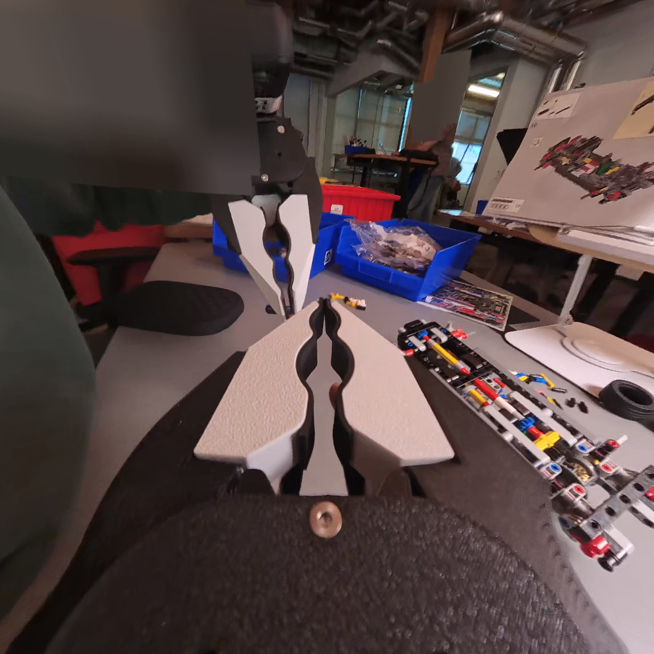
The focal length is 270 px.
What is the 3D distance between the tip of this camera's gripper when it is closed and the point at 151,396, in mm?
226

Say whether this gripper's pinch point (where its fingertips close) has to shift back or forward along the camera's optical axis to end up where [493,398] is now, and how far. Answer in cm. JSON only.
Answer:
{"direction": "forward", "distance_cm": 9.6}

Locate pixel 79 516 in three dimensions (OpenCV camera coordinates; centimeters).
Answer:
(-16.3, 12.4, 18.0)

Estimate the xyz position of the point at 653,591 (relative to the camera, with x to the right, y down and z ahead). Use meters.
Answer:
(0.209, 0.169, 0.176)

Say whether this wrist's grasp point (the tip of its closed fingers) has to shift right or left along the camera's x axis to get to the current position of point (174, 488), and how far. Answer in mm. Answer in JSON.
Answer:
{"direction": "left", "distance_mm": 32}

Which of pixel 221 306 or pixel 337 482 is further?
pixel 221 306

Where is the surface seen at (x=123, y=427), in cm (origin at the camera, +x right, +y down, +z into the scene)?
(-17.7, 8.8, 23.9)

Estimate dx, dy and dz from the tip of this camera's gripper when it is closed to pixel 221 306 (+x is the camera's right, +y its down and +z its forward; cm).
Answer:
(-15.5, -1.5, 25.1)

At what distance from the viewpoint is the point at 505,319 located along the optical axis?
504 millimetres

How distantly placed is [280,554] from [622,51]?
587.2 centimetres

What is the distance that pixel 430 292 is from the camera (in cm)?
56.2

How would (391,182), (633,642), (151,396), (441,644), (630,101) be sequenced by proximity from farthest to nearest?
1. (391,182)
2. (630,101)
3. (151,396)
4. (633,642)
5. (441,644)

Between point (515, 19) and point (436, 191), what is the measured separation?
201.3 centimetres

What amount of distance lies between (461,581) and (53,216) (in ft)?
1.441

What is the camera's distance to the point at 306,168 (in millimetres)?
227

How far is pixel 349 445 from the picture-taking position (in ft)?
0.239

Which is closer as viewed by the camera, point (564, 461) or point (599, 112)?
point (564, 461)

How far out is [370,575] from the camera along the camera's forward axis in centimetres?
4.3

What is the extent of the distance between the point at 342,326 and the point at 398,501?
6.8cm

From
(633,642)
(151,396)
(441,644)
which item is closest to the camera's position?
(441,644)

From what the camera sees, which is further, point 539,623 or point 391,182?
point 391,182

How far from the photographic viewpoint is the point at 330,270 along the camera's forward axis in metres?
0.643

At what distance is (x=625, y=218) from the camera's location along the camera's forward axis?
0.338 metres

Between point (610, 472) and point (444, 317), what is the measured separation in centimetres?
31.4

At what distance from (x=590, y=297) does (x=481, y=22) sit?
3718 millimetres

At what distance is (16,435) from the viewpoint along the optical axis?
17.2 cm

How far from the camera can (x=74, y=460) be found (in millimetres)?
204
